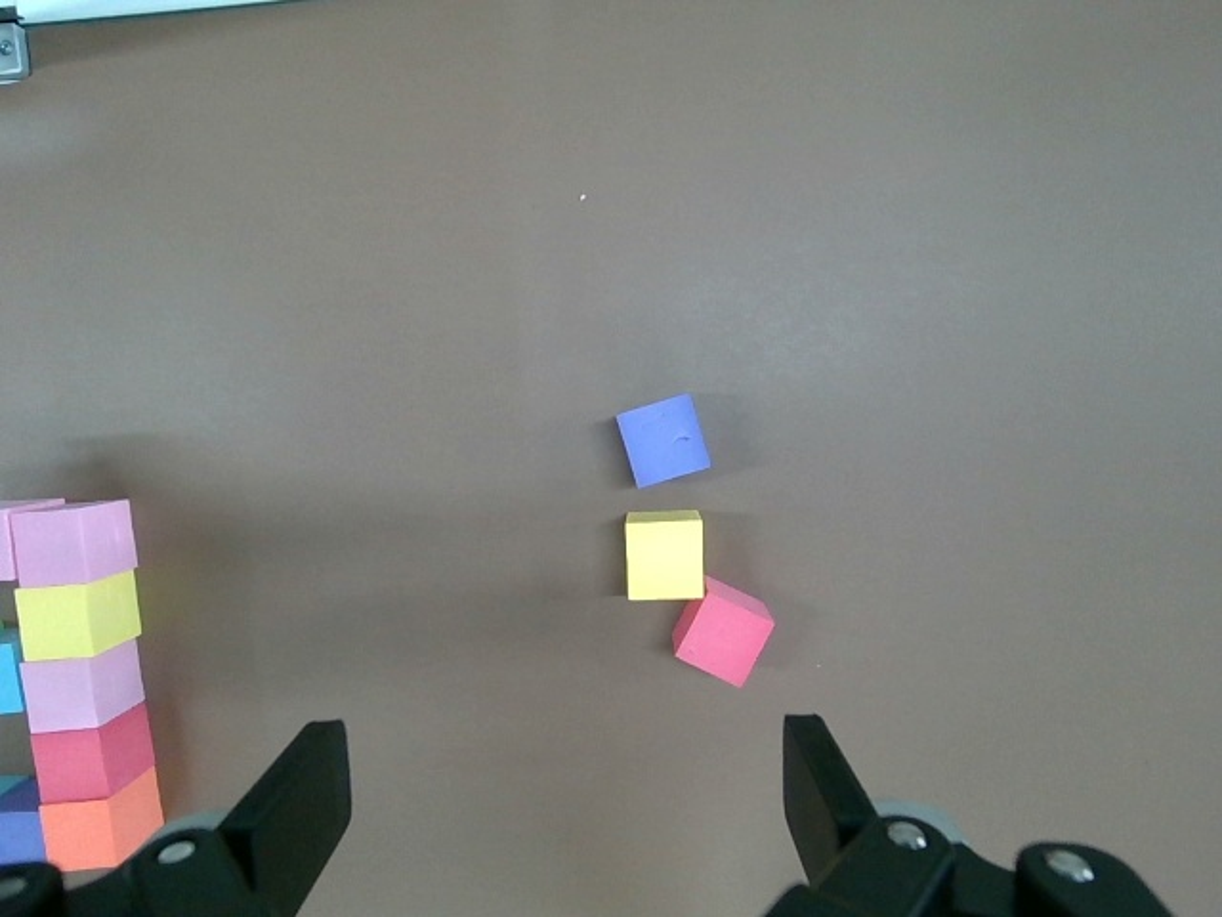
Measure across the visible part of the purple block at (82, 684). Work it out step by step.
Physical size ≈ 5.8 cm
Edge pixels: (77, 660), (91, 727)
Size in pixels = sqrt((91 - 77)^2 + (727 - 660)^2) = 68 px
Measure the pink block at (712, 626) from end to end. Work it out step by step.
Physical size ≈ 6.8 cm
Edge pixels: (683, 611), (760, 650)
Size in pixels = sqrt((760 - 683)^2 + (650 - 611)^2) = 86 px
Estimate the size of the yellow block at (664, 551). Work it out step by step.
Physical size ≈ 6.8 cm
Edge pixels: (663, 513), (666, 599)
Size in pixels = sqrt((666 - 663)^2 + (599 - 513)^2) = 86 px
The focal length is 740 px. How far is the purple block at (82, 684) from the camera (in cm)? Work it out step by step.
Depth = focal length * physical size / size in pixels = 740 * 5.8 / 68 = 63.1 cm
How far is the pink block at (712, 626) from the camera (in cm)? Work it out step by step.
Depth = focal length * physical size / size in pixels = 740 * 6.8 / 86 = 58.5 cm
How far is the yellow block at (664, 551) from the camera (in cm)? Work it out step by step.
Depth = focal length * physical size / size in pixels = 740 * 6.8 / 86 = 58.5 cm
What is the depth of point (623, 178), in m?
0.610
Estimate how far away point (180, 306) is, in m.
0.640
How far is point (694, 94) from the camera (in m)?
0.600
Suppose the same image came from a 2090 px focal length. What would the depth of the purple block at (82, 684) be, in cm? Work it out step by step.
Depth = focal length * physical size / size in pixels = 2090 * 5.8 / 68 = 178.3 cm
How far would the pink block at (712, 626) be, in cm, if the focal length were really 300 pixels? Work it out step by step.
Depth = focal length * physical size / size in pixels = 300 * 6.8 / 86 = 23.7 cm
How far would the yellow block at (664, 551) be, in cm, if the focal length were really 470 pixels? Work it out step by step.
Depth = focal length * physical size / size in pixels = 470 * 6.8 / 86 = 37.2 cm
